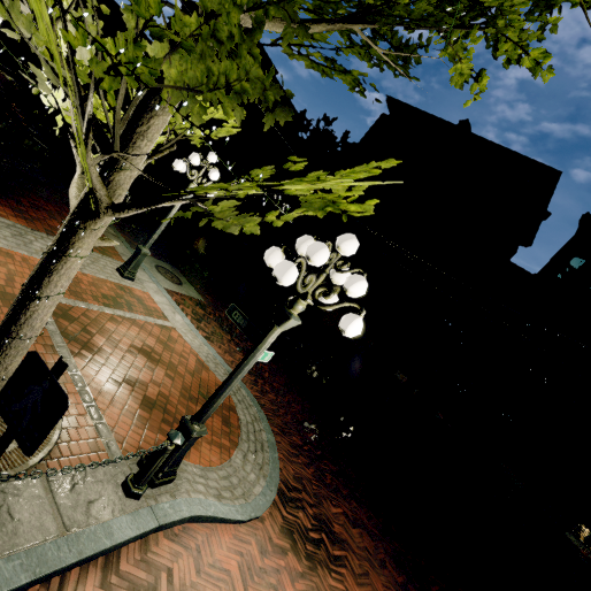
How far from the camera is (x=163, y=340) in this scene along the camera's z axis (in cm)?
749

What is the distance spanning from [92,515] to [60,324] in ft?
10.4

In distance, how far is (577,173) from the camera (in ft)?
259

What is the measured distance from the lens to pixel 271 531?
17.4 feet

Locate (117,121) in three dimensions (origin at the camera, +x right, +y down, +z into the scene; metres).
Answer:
(-1.41, -1.38, 2.81)

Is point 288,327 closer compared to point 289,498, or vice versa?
point 288,327

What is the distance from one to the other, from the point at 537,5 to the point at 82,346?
266 inches

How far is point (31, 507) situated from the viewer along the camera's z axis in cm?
306

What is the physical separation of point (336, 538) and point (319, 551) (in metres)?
0.74

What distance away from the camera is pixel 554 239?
8064 centimetres

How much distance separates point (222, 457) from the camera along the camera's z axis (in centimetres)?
588

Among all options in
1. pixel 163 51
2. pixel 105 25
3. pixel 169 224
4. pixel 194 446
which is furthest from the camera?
pixel 105 25

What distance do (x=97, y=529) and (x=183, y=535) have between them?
116 cm

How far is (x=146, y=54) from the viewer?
1408 inches

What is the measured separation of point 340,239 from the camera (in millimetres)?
3969

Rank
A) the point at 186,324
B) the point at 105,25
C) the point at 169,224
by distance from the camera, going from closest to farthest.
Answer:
the point at 186,324 → the point at 169,224 → the point at 105,25

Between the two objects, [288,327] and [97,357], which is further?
[97,357]

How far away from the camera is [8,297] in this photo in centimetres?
513

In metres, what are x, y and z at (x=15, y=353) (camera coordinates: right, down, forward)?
(-2.61, 0.54, 3.22)

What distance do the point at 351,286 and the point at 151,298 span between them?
659cm

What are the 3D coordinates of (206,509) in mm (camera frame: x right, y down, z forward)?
(-1135, 2691, 4528)

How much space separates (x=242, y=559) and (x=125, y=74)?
5.15 m

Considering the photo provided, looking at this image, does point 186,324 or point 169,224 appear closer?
point 186,324
